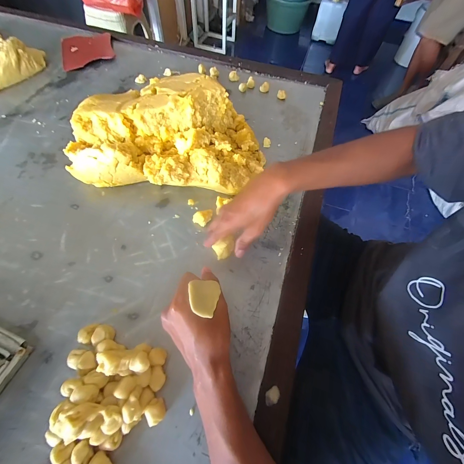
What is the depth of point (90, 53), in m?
0.637
